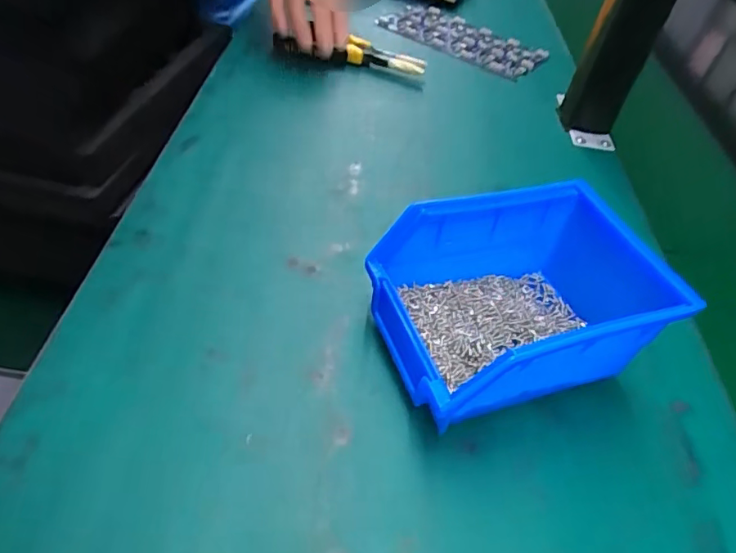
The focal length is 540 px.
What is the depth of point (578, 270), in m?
0.27
